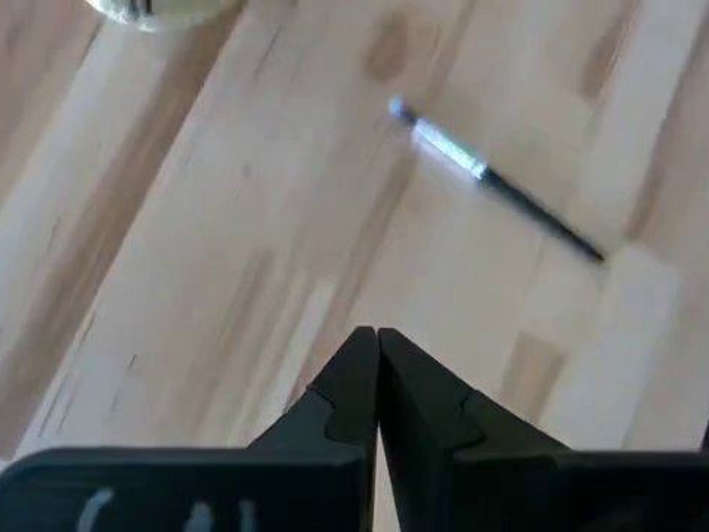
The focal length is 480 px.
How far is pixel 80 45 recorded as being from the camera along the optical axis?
0.18 meters

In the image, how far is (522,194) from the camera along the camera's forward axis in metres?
0.24

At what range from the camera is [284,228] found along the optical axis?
20.2 centimetres

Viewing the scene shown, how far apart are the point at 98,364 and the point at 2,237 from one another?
59 millimetres

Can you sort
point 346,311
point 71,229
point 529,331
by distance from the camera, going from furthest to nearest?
point 529,331 > point 346,311 > point 71,229

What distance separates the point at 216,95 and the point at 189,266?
2.81 inches

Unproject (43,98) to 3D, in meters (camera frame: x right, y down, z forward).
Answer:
(-0.118, -0.064, 0.177)

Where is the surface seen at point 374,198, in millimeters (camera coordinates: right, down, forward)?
(9, -30, 214)

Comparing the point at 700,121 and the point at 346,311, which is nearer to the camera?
the point at 346,311

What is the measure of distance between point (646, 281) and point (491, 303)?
0.309 ft

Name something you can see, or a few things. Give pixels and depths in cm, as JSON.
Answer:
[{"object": "brush", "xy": [498, 178], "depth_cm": 23.2}]

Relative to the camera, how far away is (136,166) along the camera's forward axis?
18.6 centimetres

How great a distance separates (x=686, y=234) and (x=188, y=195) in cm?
26.0

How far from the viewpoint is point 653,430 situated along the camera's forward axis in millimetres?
256

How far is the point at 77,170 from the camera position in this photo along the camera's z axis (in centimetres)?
18.0

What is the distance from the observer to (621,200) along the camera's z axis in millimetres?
253

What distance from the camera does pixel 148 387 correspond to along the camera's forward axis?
0.18m
